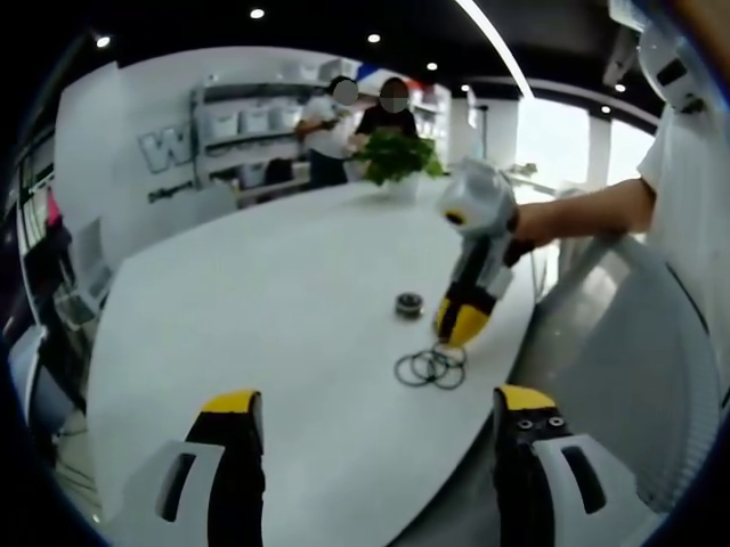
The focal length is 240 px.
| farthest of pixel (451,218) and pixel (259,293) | Pixel (259,293). |
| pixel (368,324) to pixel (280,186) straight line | 222 cm. |
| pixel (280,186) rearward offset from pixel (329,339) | 181 cm. |
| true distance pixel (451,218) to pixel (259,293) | 33 cm. |
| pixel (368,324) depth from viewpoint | 33 cm. |
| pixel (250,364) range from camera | 26 cm. |
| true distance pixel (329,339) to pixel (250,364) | 11 cm. |
